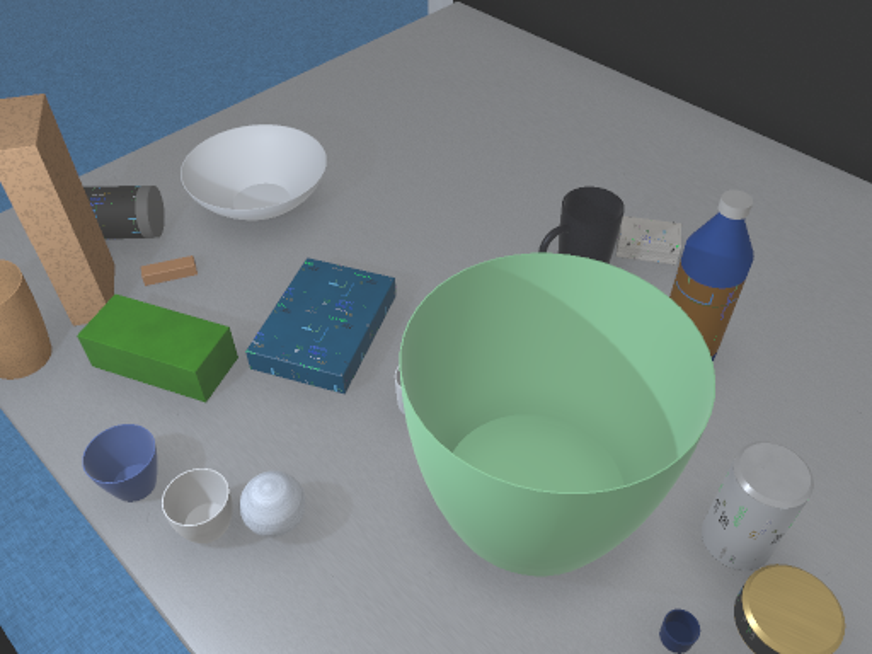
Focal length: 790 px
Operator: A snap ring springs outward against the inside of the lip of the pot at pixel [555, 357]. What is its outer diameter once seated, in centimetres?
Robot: About 25.2 centimeters
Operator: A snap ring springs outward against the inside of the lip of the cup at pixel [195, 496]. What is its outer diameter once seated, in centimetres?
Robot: About 5.9 centimeters
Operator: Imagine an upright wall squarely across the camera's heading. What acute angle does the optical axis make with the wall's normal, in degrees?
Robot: About 47 deg
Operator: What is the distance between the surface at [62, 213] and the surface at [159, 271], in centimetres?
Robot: About 17.0 centimeters
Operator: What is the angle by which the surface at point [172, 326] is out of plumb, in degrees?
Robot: About 90 deg
